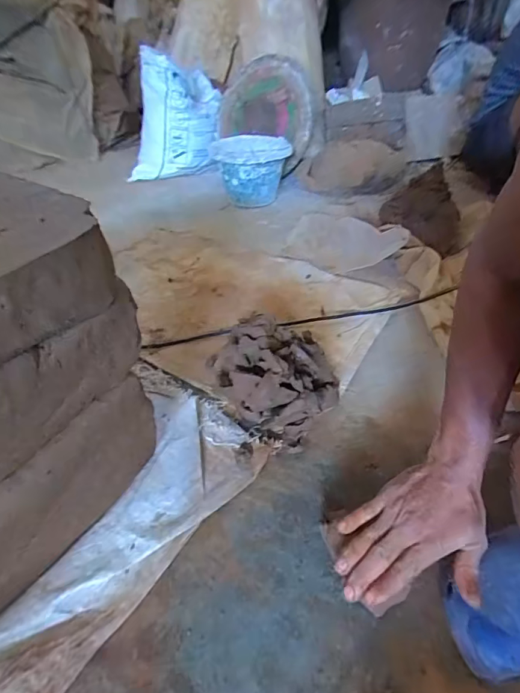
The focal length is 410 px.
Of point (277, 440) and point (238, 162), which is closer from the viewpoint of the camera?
point (277, 440)

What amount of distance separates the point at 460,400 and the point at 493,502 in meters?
0.21

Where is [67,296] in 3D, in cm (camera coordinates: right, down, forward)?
(-16.1, -4.2, 33.9)

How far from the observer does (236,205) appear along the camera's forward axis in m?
1.26

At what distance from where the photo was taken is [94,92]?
73.81 inches

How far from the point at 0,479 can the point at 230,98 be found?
146.0cm

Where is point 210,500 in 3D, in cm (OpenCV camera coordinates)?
(-6.5, 20.3, 53.7)

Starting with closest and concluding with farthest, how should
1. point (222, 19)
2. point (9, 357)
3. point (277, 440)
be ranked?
point (9, 357), point (277, 440), point (222, 19)

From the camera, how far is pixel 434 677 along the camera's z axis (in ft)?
1.32

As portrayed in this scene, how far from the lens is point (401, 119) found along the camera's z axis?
1.40 metres

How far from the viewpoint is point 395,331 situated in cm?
78.9

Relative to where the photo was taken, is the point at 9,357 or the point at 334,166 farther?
the point at 334,166

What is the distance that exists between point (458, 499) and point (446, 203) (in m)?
0.76

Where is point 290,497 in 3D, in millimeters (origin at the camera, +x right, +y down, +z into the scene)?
(42, 204, 550)

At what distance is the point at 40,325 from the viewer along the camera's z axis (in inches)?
12.82

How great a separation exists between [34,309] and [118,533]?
0.32 metres

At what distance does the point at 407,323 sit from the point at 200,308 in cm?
42.6

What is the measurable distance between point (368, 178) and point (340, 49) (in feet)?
1.61

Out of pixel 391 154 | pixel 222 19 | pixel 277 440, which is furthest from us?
pixel 222 19

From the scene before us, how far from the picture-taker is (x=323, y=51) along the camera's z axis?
4.788ft

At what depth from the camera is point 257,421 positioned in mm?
635

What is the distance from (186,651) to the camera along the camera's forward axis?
422mm

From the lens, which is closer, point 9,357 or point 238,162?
point 9,357
